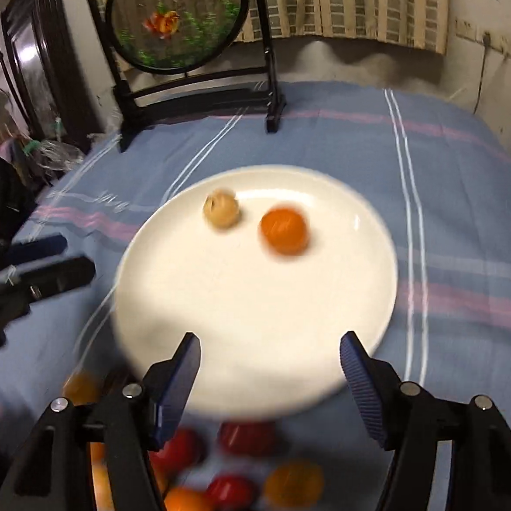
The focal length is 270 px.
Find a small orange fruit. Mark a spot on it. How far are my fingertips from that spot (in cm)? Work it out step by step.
Where the fingertips would meet: at (274, 343), depth ≈ 12.9 cm
Small orange fruit: at (283, 226), depth ≈ 23.0 cm
Forward = object depth - fingertip depth = 23.0 - 12.9 = 10.1 cm
Right of the fingertips ≈ 0.9 cm
Down from the fingertips ≈ -7.3 cm
Total distance = √(forward² + right² + down²) = √(10.1² + 0.9² + (-7.3)²) = 12.5 cm
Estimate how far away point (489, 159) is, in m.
0.30
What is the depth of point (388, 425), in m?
0.06
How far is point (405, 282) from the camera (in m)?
0.22
